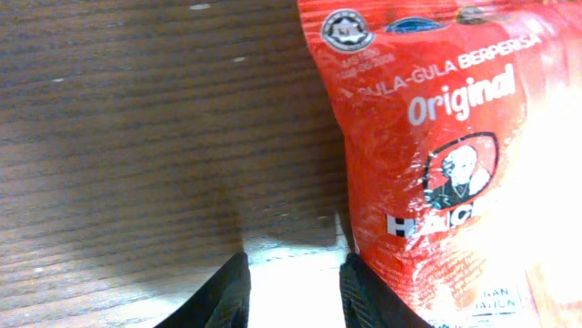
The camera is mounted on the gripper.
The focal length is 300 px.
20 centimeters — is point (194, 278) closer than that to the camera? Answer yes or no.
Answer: Yes
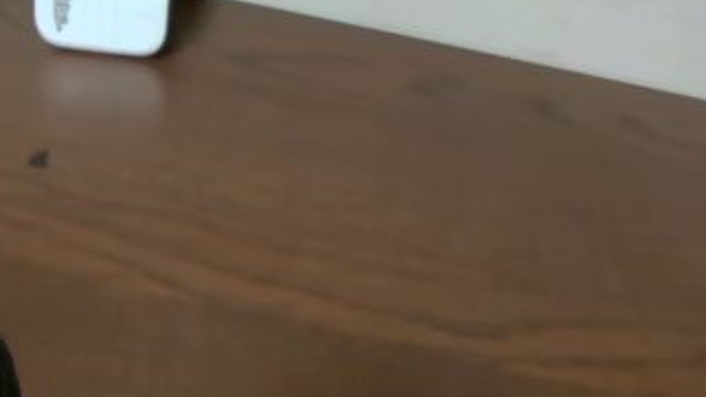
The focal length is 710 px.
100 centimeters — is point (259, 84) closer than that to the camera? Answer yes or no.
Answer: Yes
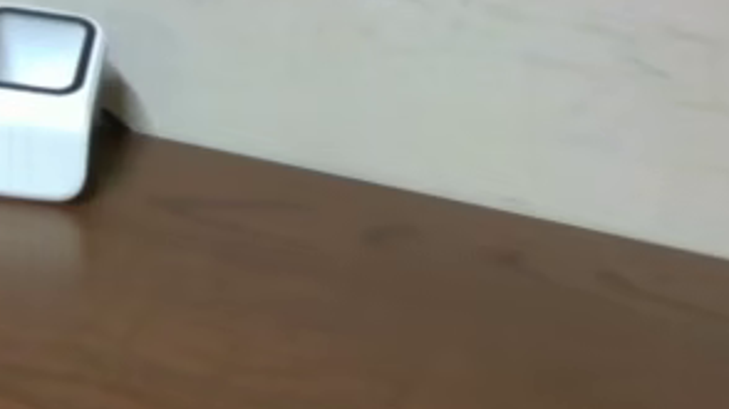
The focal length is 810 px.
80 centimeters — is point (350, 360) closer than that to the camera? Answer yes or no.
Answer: Yes
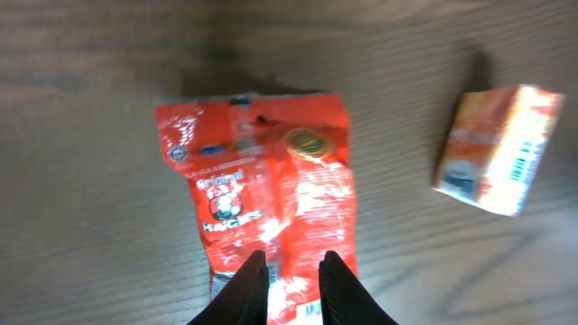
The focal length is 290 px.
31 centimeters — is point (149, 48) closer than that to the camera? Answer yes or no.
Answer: Yes
